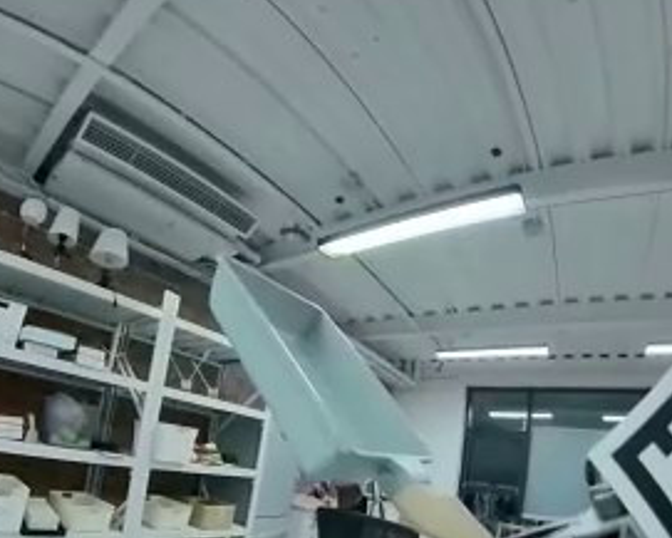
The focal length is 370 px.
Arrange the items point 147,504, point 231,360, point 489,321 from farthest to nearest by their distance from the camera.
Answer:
point 489,321 > point 231,360 > point 147,504

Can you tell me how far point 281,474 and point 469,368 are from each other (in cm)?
412.3

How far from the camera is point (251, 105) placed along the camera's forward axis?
80.49 inches

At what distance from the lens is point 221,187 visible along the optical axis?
2.58 m

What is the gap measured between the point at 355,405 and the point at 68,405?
171.2 centimetres

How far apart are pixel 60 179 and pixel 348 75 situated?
166.3cm

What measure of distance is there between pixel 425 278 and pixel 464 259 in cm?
45.6

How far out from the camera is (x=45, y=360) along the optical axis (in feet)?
4.22

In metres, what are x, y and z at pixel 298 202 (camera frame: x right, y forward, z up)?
(-0.244, 2.755, 0.467)

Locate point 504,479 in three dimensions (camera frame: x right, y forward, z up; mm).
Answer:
(2583, 4945, -2705)

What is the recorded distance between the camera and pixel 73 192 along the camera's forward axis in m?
2.03

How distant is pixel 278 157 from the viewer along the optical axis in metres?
2.38

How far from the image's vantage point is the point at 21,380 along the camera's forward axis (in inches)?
62.47

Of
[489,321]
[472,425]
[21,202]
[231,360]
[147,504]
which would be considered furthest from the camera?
[472,425]

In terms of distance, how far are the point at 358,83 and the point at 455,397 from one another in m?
4.94

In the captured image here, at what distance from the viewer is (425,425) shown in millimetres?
5627

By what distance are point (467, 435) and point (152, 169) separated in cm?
541.8

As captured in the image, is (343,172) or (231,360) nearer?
(343,172)

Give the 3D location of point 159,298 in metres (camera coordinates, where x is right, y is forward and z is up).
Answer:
(-1.289, 2.633, -0.171)

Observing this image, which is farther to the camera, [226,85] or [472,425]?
[472,425]

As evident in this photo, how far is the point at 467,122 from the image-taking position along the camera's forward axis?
84.26 inches

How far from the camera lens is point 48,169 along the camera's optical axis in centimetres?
200.7

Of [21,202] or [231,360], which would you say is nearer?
[21,202]
